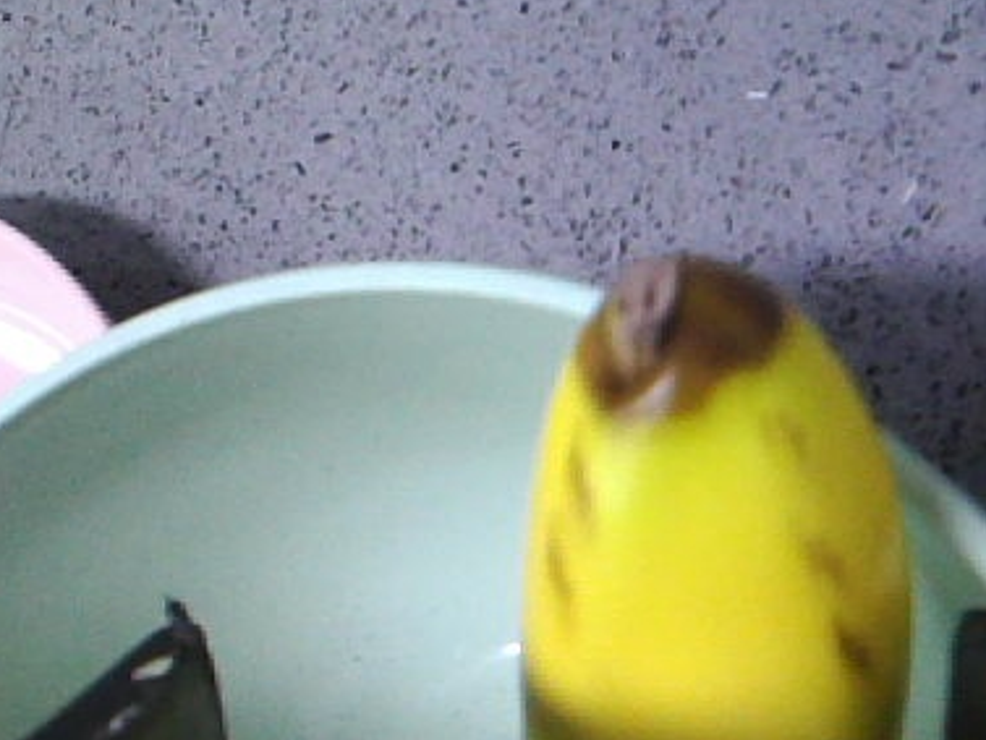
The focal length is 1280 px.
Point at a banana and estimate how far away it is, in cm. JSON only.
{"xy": [717, 607], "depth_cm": 10.5}
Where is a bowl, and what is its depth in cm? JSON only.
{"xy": [294, 453], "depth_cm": 18.5}
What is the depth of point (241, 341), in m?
0.16
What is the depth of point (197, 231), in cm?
28.7
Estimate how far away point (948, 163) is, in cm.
22.7
